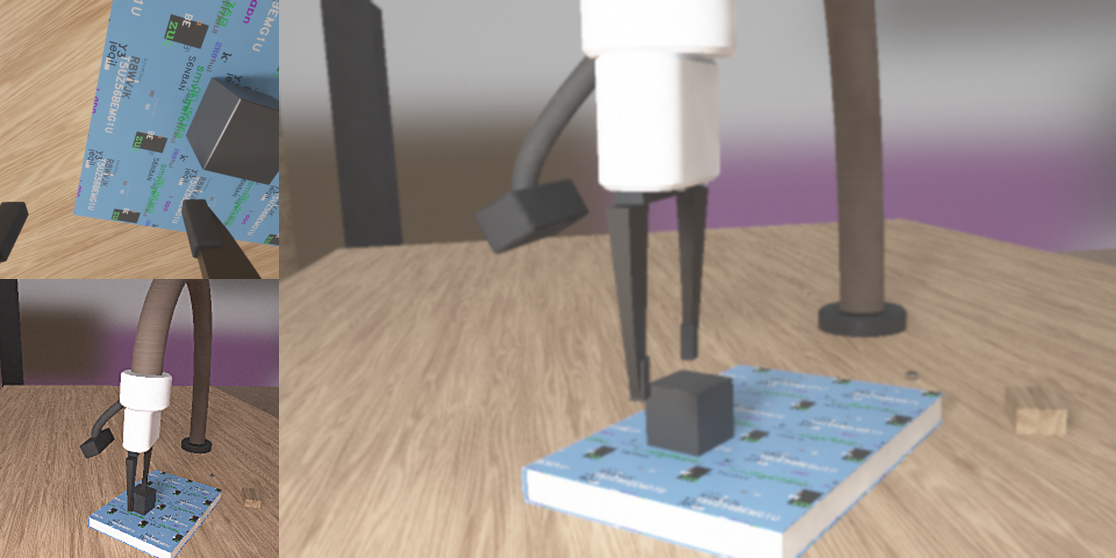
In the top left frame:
- Which of these two is further from the camera: the surface at (149,5), the book at (166,99)?
- I'd go with the book at (166,99).
- Taking depth into account, what's the distance between the surface at (80,108) and the cube at (244,132)?
- That's roughly 0.103m.
- Estimate how far from the lens the surface at (64,24) is.
- 0.134m, roughly.
- Depth order question: does the surface at (250,226) come after the cube at (244,132) going away from the camera?
- yes
